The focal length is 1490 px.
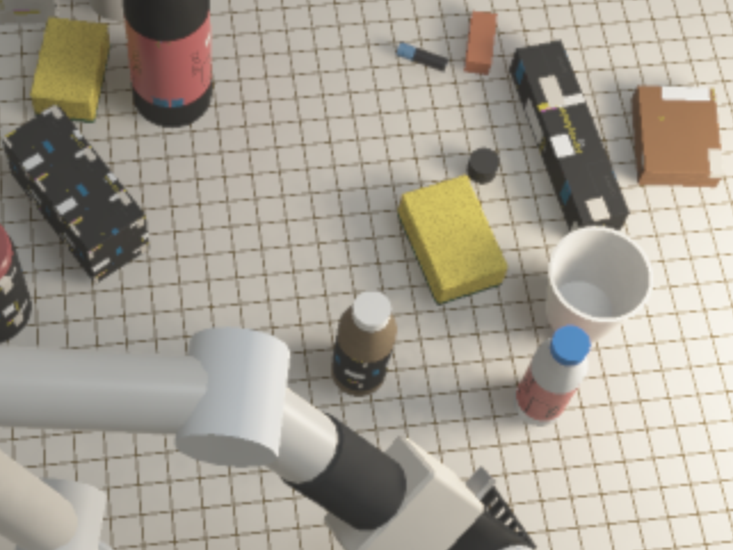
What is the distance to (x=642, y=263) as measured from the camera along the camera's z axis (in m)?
1.29

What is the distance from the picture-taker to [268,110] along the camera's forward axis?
141.5cm

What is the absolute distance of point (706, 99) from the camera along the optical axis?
1.43 m

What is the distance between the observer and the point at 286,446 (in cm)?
84.0

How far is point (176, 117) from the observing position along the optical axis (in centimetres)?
138.2

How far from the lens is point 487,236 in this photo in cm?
133.6

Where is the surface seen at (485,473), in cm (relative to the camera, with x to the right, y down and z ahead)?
(7.6, 12.7, 97.0)

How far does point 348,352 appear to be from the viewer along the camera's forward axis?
4.013 feet

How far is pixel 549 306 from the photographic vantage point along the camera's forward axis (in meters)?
1.32

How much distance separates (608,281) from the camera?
134.8cm
